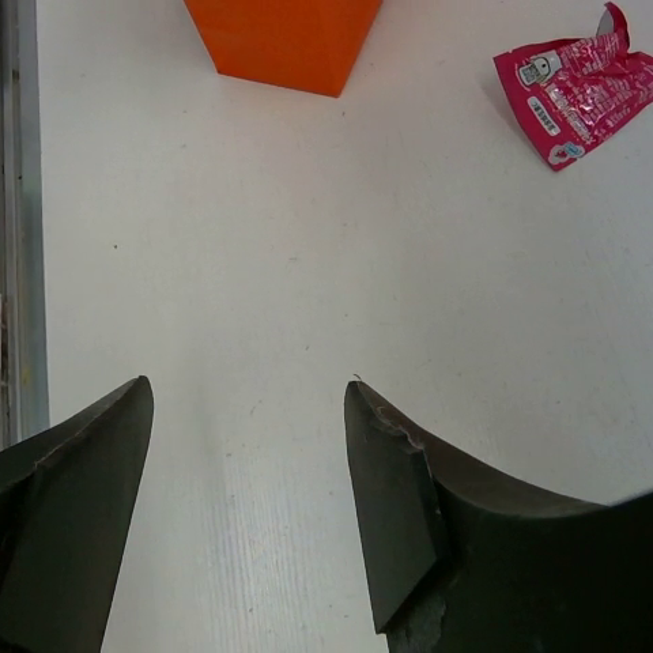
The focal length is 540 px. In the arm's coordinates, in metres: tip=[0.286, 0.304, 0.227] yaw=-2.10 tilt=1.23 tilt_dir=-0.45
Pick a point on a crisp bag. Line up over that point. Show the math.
Crisp bag: pixel (573, 89)
Going straight down, the gripper lands at: (326, 465)
Gap right in the picture ≈ 0.178 m
Gap up in the picture ≈ 0.244 m
Picture right, in the arm's axes = (cos(yaw), sin(yaw)) = (cos(-2.10), sin(-2.10)) = (-0.505, -0.863)
Picture up, in the arm's axes = (-sin(yaw), cos(yaw)) = (0.863, -0.505)
Move = gap right × picture right + gap up × picture up = 0.178 × (-0.505, -0.863) + 0.244 × (0.863, -0.505) = (0.121, -0.277) m
Goal = tip + move = (0.286, 0.304) + (0.121, -0.277) = (0.407, 0.027) m
Length of the move = √(0.121² + (-0.277)²) = 0.302 m
Already lined up (within 0.02 m)? 0.302 ≥ 0.02, so no
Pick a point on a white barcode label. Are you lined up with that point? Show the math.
White barcode label: pixel (551, 128)
Going straight down, the gripper lands at: (326, 465)
Gap right in the picture ≈ 0.163 m
Gap up in the picture ≈ 0.221 m
Picture right, in the arm's axes = (cos(yaw), sin(yaw)) = (cos(-2.10), sin(-2.10)) = (-0.505, -0.863)
Picture up, in the arm's axes = (-sin(yaw), cos(yaw)) = (0.863, -0.505)
Move = gap right × picture right + gap up × picture up = 0.163 × (-0.505, -0.863) + 0.221 × (0.863, -0.505) = (0.108, -0.252) m
Goal = tip + move = (0.286, 0.304) + (0.108, -0.252) = (0.394, 0.052) m
Length of the move = √(0.108² + (-0.252)²) = 0.274 m
Lined up (within 0.02 m)? 0.274 ≥ 0.02, so no
